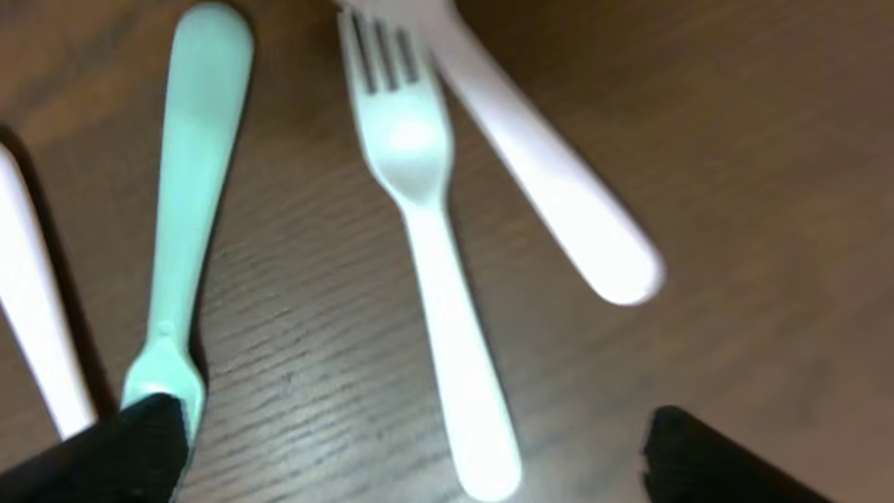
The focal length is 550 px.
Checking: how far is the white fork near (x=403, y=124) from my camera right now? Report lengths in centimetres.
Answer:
16.5
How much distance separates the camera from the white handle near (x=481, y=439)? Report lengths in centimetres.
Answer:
18.6
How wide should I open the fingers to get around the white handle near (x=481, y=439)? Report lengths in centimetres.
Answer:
1.8
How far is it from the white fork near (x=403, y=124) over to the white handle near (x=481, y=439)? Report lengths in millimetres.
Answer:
108
